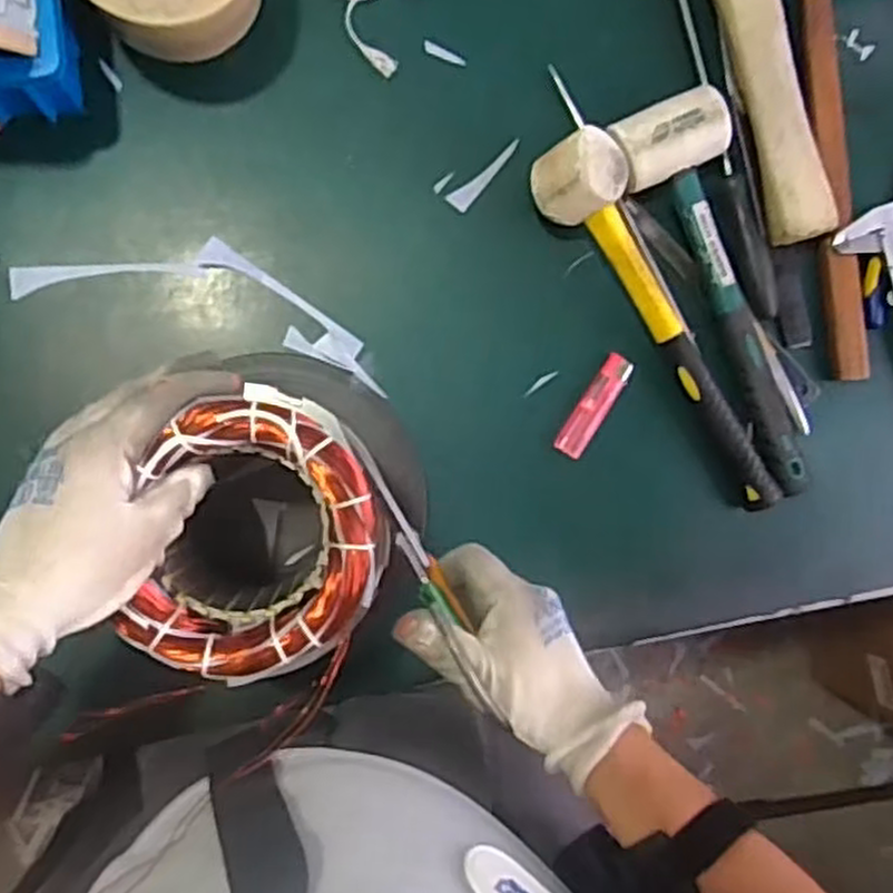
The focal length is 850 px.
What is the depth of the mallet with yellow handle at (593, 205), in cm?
57.1
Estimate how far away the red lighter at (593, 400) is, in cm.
59.6
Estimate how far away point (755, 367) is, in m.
0.565
